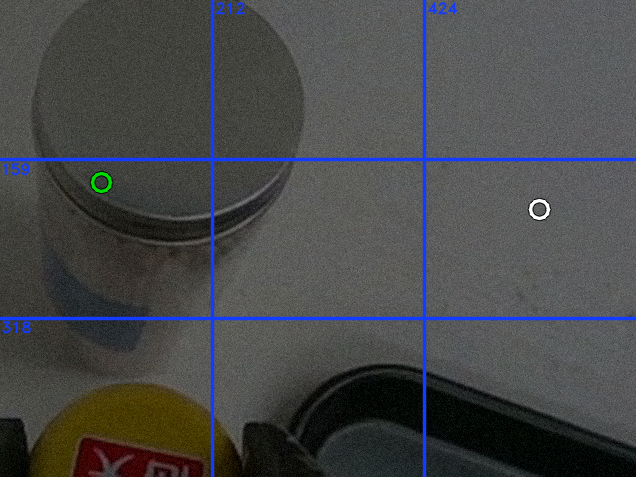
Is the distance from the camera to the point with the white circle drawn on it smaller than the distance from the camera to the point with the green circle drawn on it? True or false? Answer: False.
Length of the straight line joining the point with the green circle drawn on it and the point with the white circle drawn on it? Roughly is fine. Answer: 0.24 metres.
